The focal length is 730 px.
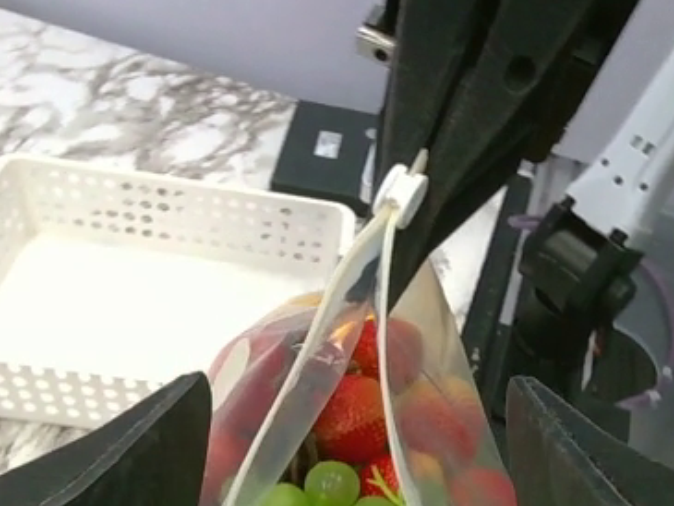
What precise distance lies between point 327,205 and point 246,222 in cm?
7.2

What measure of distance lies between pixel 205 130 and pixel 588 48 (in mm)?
656

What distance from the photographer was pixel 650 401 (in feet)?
1.979

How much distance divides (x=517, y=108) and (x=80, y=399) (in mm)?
400

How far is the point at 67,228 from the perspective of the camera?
66.5 centimetres

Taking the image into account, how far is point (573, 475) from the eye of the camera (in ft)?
0.303

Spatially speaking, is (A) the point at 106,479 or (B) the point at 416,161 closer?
(A) the point at 106,479

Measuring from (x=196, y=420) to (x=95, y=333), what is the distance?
48.6 centimetres

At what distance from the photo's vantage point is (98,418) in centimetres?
51.3

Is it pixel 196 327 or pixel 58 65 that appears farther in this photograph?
pixel 58 65

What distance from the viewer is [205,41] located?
0.919 meters

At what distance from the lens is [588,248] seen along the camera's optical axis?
52.5 cm

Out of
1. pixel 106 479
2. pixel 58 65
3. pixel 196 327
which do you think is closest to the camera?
pixel 106 479

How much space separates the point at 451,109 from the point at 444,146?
1.0 cm

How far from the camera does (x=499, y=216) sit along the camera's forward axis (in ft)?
2.530

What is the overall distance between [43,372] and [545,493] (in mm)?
431

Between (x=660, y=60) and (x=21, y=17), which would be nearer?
(x=660, y=60)

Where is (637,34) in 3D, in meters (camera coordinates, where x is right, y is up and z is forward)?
(0.314, 0.228, 0.747)

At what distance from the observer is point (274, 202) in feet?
2.030

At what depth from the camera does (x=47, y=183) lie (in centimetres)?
63.6

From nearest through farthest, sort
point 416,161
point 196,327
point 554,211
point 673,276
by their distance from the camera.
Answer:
point 416,161
point 554,211
point 196,327
point 673,276

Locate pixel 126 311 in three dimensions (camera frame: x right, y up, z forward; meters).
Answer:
(-0.174, -0.049, 0.615)

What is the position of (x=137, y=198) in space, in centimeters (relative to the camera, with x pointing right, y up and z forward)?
(-16.7, 4.5, 62.9)
